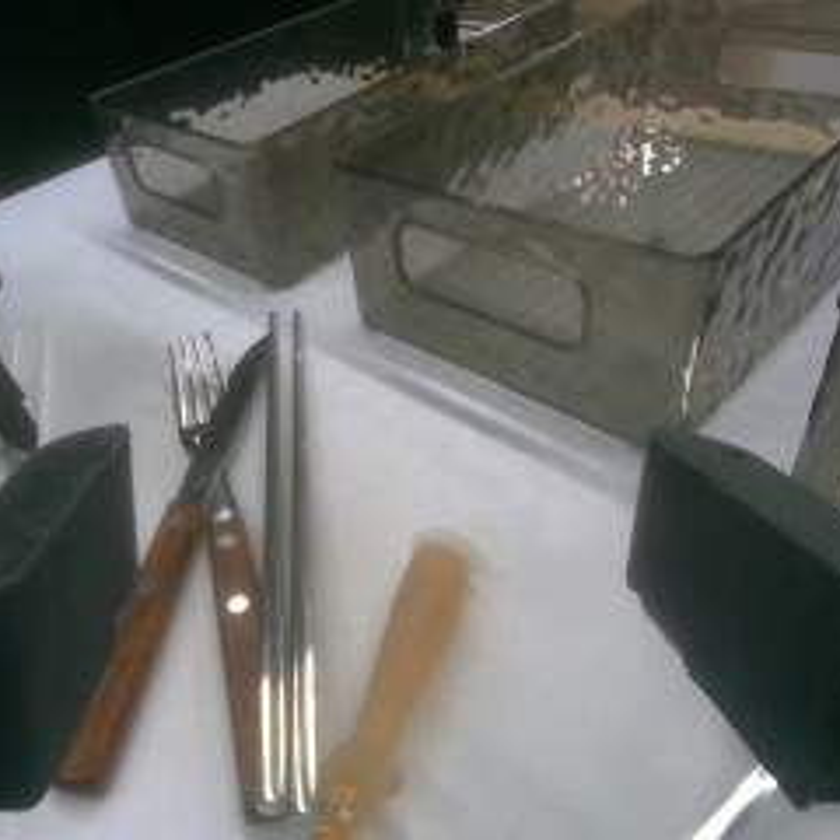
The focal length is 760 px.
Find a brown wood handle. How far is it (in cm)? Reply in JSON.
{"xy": [85, 771], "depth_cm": 19.2}
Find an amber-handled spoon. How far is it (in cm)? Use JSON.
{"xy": [358, 775], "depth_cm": 17.8}
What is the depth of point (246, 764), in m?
0.191
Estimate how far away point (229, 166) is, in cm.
35.2
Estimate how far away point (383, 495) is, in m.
0.265
